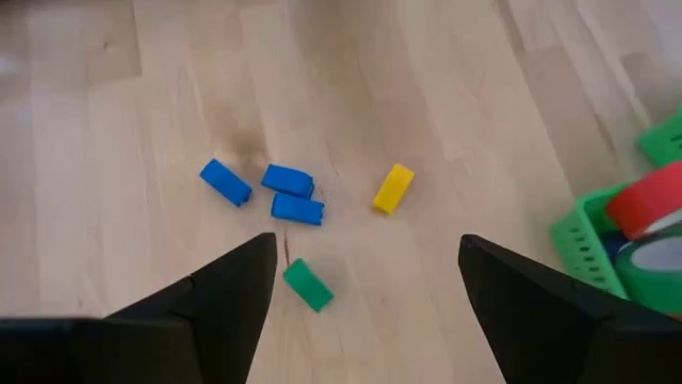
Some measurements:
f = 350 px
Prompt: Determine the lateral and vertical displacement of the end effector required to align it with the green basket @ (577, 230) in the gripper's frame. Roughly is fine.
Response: Aligning the claw with the green basket @ (577, 230) in the gripper's own frame takes 16cm right and 6cm down.

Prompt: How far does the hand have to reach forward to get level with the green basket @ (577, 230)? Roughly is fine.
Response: That'd be 13cm.

